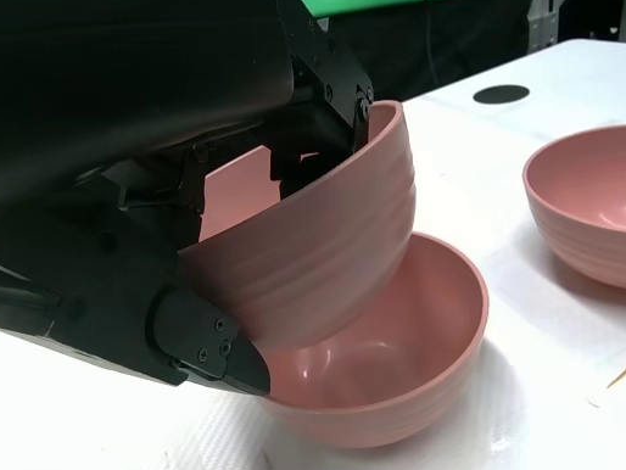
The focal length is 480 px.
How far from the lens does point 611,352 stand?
0.775 feet

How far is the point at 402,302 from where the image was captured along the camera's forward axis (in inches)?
10.15

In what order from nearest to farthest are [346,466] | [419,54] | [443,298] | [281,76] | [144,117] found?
[144,117], [281,76], [346,466], [443,298], [419,54]

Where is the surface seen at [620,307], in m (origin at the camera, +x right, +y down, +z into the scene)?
(0.163, 0.039, 0.258)

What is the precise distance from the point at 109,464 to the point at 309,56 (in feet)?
0.752

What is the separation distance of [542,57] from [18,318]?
67.3 centimetres

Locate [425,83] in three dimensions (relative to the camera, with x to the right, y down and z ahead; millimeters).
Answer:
(212, -286, 908)

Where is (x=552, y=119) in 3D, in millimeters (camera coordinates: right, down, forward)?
(228, -110, 461)

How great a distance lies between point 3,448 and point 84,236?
0.250 meters

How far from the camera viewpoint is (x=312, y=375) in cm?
25.2

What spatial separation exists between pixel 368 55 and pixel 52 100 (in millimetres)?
859

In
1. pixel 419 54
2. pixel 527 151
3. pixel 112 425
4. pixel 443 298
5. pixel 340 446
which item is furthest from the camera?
pixel 419 54

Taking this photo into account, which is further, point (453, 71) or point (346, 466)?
point (453, 71)

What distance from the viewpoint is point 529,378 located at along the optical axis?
234 mm

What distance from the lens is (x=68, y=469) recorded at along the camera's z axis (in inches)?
9.62

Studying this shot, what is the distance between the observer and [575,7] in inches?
43.83

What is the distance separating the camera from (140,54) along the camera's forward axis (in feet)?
0.209

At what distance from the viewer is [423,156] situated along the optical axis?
0.455 meters

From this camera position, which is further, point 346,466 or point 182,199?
point 346,466

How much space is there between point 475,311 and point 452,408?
0.182 ft

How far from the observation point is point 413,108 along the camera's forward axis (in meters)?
0.561

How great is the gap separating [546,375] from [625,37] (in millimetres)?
1171

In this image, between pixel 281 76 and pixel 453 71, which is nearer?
pixel 281 76
